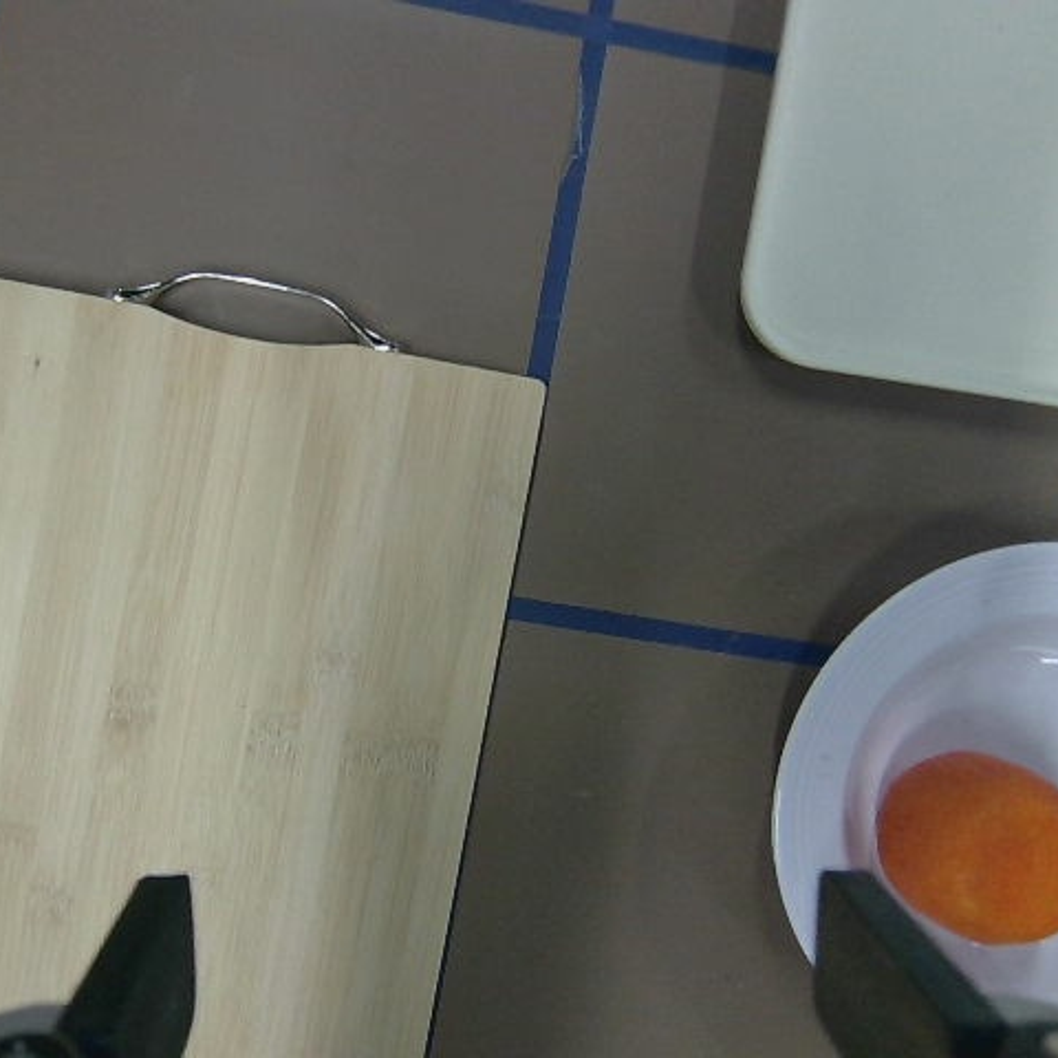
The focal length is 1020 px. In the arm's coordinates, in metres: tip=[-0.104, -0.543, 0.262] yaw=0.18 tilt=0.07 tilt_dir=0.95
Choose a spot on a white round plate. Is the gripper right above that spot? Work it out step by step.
White round plate: pixel (990, 660)
Going straight down, the gripper lands at: (417, 636)
Offset right in the image: about 0.238 m
Offset up in the image: about -0.014 m
Image right, in the arm's axes = (cos(yaw), sin(yaw)) = (cos(0.18), sin(0.18)) = (0.984, 0.179)
Image up, in the arm's axes = (-sin(yaw), cos(yaw)) = (-0.179, 0.984)
Move = offset right * image right + offset up * image up = 0.238 * (0.984, 0.179) + (-0.014) * (-0.179, 0.984) = (0.237, 0.029) m
New position = tip + move = (-0.104, -0.543) + (0.237, 0.029) = (0.133, -0.514) m
Distance to move = sqrt(0.237^2 + 0.029^2) = 0.239 m
Lined up (within 0.02 m)? 0.239 >= 0.02, so no
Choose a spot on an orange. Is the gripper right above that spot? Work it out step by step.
Orange: pixel (986, 843)
Going straight down, the gripper lands at: (417, 636)
Offset right in the image: about 0.210 m
Offset up in the image: about -0.075 m
Image right, in the arm's axes = (cos(yaw), sin(yaw)) = (cos(0.18), sin(0.18)) = (0.984, 0.179)
Image up, in the arm's axes = (-sin(yaw), cos(yaw)) = (-0.179, 0.984)
Move = offset right * image right + offset up * image up = 0.210 * (0.984, 0.179) + (-0.075) * (-0.179, 0.984) = (0.220, -0.036) m
New position = tip + move = (-0.104, -0.543) + (0.220, -0.036) = (0.116, -0.579) m
Distance to move = sqrt(0.220^2 + (-0.036)^2) = 0.223 m
Lined up (within 0.02 m)? 0.223 >= 0.02, so no
